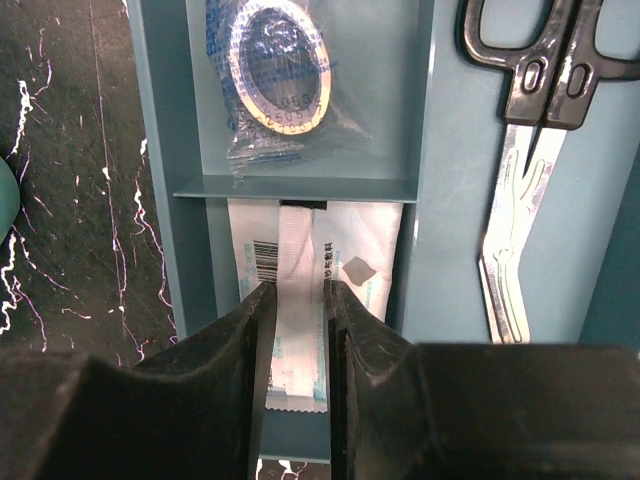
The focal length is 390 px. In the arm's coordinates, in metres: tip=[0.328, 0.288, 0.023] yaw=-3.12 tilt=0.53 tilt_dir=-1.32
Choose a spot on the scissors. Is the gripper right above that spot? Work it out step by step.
Scissors: pixel (558, 70)
Going straight down, the gripper lands at: (299, 288)
Offset right in the picture: about 0.079 m
Offset up in the picture: about 0.076 m
Picture right, in the arm's axes = (cos(yaw), sin(yaw)) = (cos(-3.12), sin(-3.12)) = (-1.000, -0.022)
Picture up, in the arm's axes = (-sin(yaw), cos(yaw)) = (0.022, -1.000)
Move = offset right * picture right + offset up * picture up = 0.079 * (-1.000, -0.022) + 0.076 * (0.022, -1.000) = (-0.077, -0.078) m
New position = tip + move = (0.328, 0.288) + (-0.077, -0.078) = (0.251, 0.210) m
Distance to move = sqrt((-0.077)^2 + (-0.078)^2) = 0.110 m
Lined up (within 0.02 m)? 0.110 >= 0.02, so no
